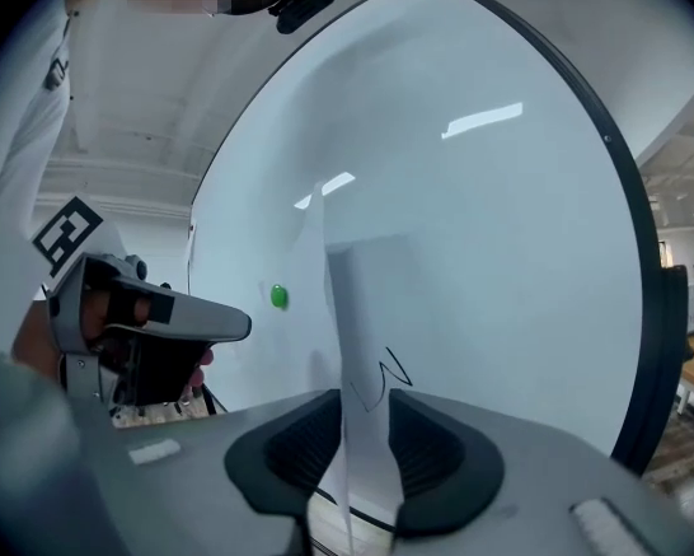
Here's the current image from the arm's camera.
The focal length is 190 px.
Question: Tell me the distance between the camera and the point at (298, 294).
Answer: Around 22.6 cm

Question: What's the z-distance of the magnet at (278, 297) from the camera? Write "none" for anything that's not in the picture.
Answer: Around 23.6 cm

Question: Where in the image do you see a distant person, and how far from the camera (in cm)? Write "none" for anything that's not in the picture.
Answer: none

